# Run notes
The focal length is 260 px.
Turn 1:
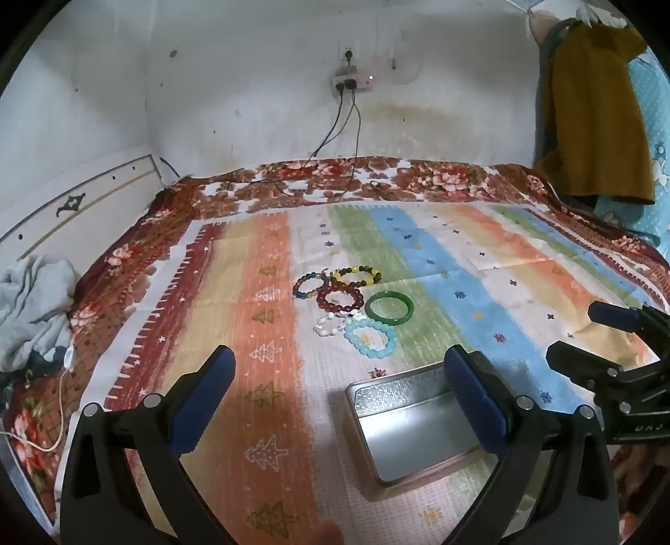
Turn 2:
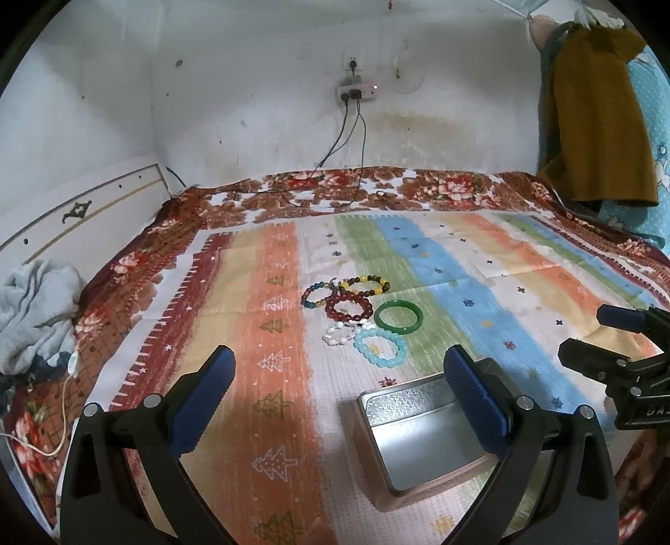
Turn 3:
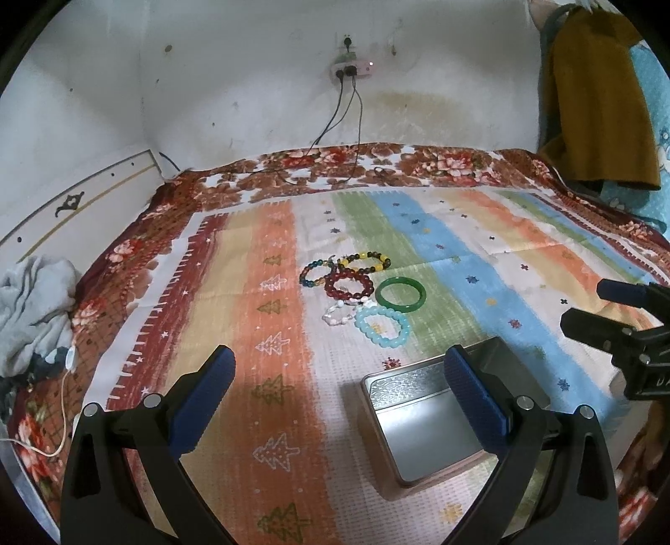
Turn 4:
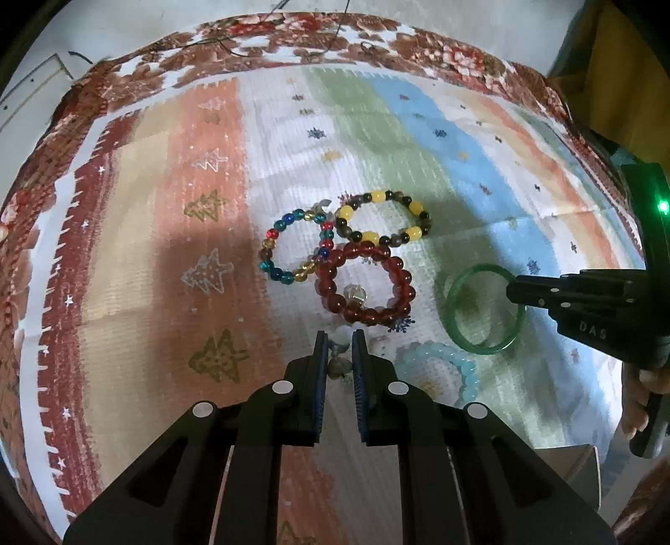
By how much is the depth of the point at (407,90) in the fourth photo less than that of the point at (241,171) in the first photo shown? 25.4 inches
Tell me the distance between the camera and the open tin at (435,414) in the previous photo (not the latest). 8.3 inches
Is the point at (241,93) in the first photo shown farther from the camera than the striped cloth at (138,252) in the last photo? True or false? true
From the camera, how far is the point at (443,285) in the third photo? 15.2 inches
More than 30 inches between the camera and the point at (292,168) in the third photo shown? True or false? true
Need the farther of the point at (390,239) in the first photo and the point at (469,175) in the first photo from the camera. the point at (469,175) in the first photo
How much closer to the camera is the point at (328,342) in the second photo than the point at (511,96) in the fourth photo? 9.8 inches
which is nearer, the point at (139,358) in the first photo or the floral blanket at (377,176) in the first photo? the point at (139,358) in the first photo
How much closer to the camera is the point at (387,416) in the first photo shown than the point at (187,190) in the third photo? 23.5 inches
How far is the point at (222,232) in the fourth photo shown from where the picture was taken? 7.7 inches
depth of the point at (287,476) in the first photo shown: 7.0 inches
